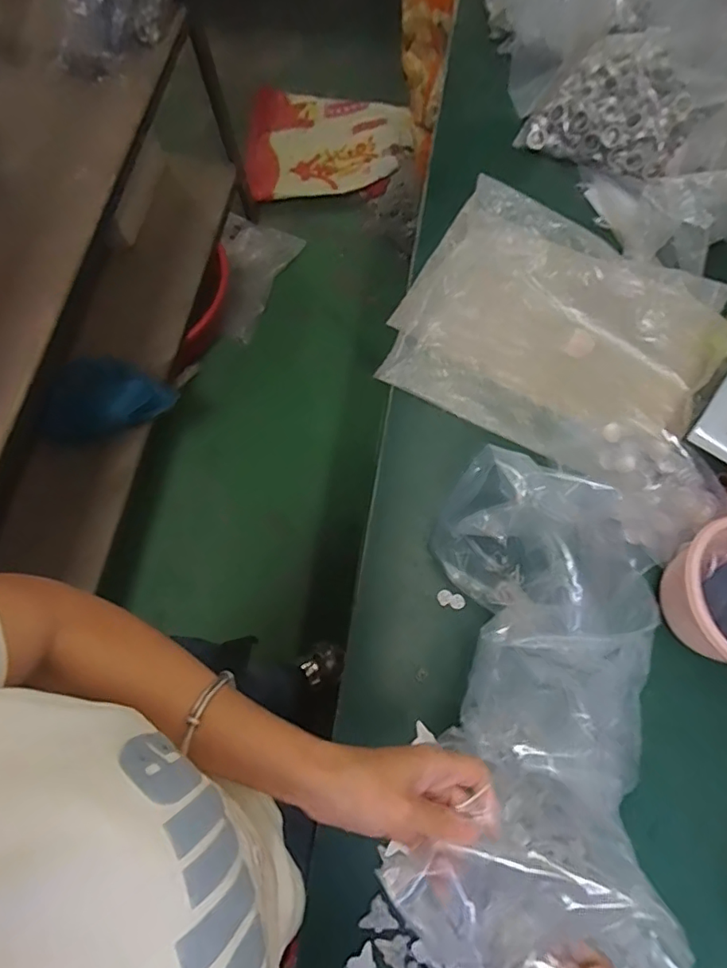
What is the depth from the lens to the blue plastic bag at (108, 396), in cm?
116.0
